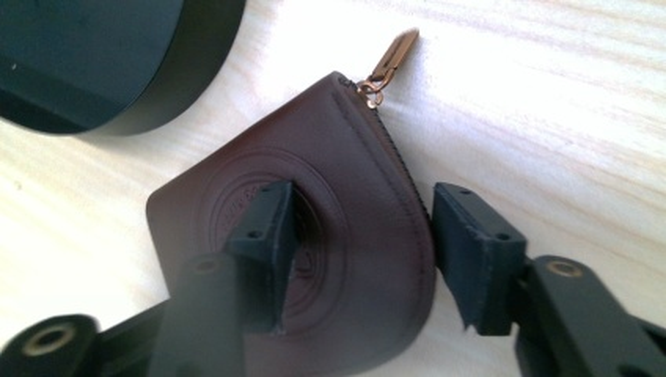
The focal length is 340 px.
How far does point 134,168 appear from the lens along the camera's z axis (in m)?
0.166

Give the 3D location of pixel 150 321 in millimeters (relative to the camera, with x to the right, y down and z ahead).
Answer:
(-33, 24, 62)

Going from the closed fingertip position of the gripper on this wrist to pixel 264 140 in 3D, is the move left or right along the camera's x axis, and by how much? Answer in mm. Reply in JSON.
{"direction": "left", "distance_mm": 28}

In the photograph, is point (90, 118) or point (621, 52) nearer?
point (621, 52)

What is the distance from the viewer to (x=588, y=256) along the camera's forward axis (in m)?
0.113

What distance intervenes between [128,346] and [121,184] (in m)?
0.136

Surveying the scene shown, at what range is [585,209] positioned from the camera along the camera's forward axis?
0.111 metres

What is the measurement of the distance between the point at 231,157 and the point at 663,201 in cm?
13.3

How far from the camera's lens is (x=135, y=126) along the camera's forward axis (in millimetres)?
147

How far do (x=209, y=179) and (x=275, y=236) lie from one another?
0.047 m

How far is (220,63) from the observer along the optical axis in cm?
14.3

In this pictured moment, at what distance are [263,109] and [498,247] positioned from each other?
0.107 metres

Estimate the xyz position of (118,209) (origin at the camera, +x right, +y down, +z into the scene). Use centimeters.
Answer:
(-10.9, 1.1, 17.3)

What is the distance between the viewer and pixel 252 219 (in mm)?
78

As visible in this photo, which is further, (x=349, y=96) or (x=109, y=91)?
(x=109, y=91)

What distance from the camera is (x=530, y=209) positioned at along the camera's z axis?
11.6cm

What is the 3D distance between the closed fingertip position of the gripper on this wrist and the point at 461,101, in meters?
0.052

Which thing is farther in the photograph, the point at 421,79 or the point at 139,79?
the point at 139,79

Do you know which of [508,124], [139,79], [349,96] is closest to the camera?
[349,96]

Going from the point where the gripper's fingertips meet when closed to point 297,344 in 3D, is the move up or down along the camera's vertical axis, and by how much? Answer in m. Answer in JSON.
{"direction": "down", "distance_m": 0.040}

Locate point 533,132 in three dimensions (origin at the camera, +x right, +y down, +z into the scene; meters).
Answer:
(0.067, -0.018, 0.113)

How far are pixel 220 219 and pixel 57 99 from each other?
139mm

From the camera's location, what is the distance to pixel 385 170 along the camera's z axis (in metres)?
0.086

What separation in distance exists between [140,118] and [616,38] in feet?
0.556

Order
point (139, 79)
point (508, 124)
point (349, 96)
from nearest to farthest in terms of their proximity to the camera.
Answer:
point (349, 96) < point (508, 124) < point (139, 79)

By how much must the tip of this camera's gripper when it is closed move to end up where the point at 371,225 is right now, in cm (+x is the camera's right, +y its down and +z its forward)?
(0.1, 0.3, -2.4)

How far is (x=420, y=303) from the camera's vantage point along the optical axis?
0.289ft
